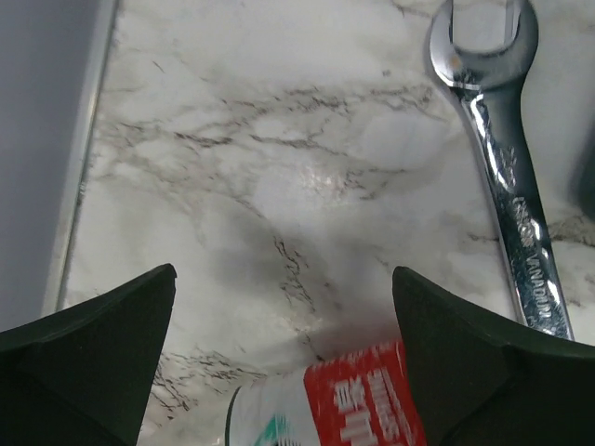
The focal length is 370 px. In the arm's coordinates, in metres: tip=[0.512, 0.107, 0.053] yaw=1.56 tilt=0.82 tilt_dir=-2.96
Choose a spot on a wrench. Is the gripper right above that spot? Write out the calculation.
Wrench: at (484, 83)
Going straight down, the gripper lands at: (299, 260)
Error right in the image ≈ 0.080 m
Error up in the image ≈ 0.079 m
Image right, in the arm's axes = (cos(yaw), sin(yaw)) = (cos(1.56), sin(1.56)) = (0.011, 1.000)
Image up, in the arm's axes = (-sin(yaw), cos(yaw)) = (-1.000, 0.011)
Move = error right × image right + error up × image up = 0.080 × (0.011, 1.000) + 0.079 × (-1.000, 0.011) = (-0.078, 0.081) m
New position = tip + move = (0.512, 0.107) + (-0.078, 0.081) = (0.434, 0.188) m
Distance to move = √((-0.078)² + 0.081²) = 0.112 m
Lined up (within 0.02 m)? 0.112 ≥ 0.02, so no
